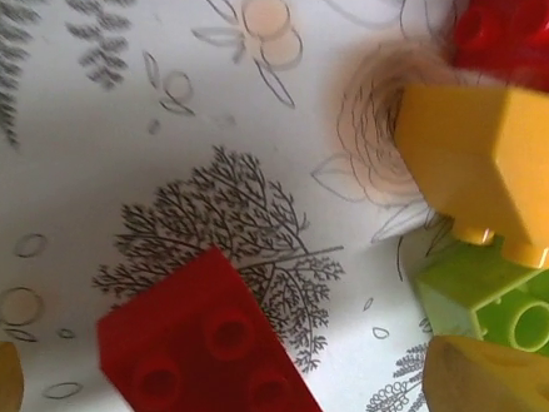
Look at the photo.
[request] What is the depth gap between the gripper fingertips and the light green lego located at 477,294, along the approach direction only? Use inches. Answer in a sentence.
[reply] Along the tool axis, the light green lego located at 477,294 sits beyond the tool tip by 0.7 inches.
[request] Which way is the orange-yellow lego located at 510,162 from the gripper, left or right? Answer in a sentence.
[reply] Relative to my fingers, the orange-yellow lego located at 510,162 is on my right.
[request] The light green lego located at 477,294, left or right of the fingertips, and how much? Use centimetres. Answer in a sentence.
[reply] Measured sideways from the fingers, the position of the light green lego located at 477,294 is 5.7 centimetres right.
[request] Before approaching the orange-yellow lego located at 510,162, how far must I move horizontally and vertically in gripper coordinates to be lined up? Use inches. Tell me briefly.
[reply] Go 2.1 inches right and 1.4 inches up.
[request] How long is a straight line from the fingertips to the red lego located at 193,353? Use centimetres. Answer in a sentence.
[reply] The gap from the gripper tips to the red lego located at 193,353 is around 0.6 centimetres.
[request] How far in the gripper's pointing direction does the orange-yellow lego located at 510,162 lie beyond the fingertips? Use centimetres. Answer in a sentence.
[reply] In the pointing direction, the distance still to close between the jaws and the orange-yellow lego located at 510,162 is 1.4 centimetres.
